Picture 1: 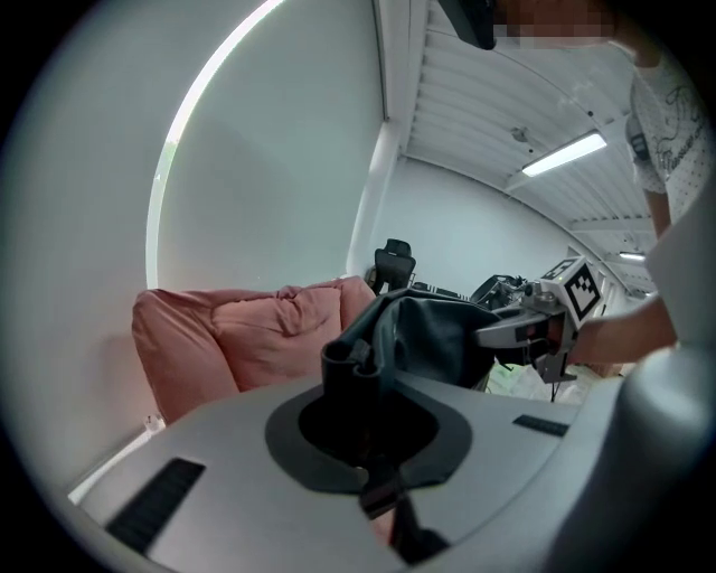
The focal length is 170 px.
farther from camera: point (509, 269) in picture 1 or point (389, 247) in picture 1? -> point (509, 269) in picture 1
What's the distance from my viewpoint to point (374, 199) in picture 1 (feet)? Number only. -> 5.8
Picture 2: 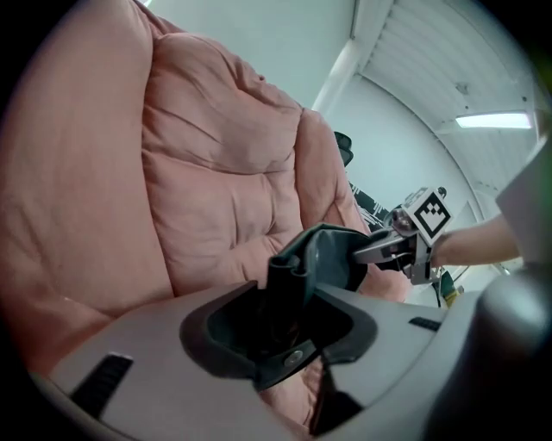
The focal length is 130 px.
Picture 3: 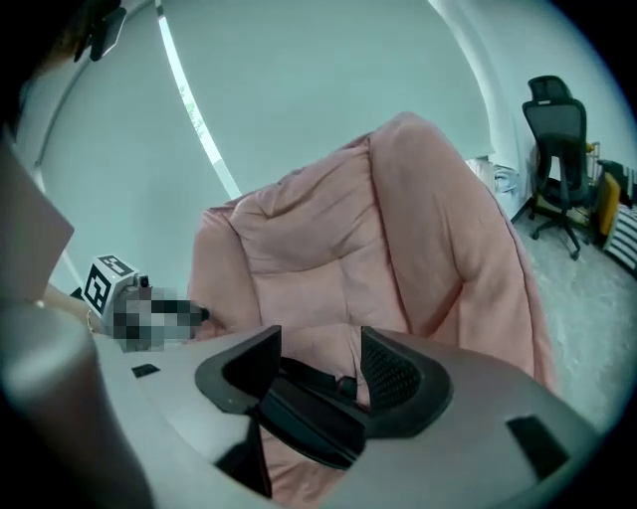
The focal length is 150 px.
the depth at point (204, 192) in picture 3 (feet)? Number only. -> 1.6
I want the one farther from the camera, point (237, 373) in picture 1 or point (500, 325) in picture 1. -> point (237, 373) in picture 1
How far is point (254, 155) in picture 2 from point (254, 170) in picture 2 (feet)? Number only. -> 0.1
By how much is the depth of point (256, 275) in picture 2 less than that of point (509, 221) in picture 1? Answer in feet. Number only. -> 7.2
